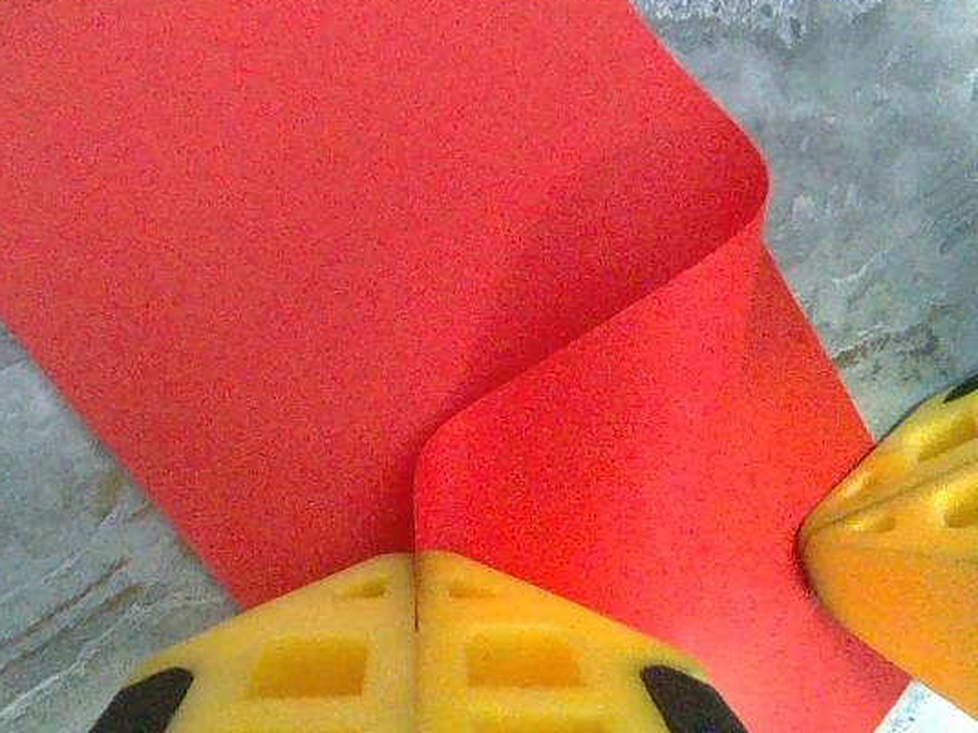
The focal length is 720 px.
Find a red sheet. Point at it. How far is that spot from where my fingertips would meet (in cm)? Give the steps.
Where the fingertips would meet: pixel (412, 594), depth ≈ 9.3 cm
Red sheet: pixel (313, 172), depth ≈ 9.3 cm
Ahead = object depth - fingertip depth = 9.3 - 9.3 = 0.0 cm
Right of the fingertips ≈ -1.3 cm
Down from the fingertips ≈ -5.5 cm
Total distance = sqrt(ahead^2 + right^2 + down^2) = sqrt(0.0^2 + (-1.3)^2 + (-5.5)^2) = 5.7 cm
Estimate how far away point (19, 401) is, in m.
0.082
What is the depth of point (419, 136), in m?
0.098
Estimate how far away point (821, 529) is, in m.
0.117
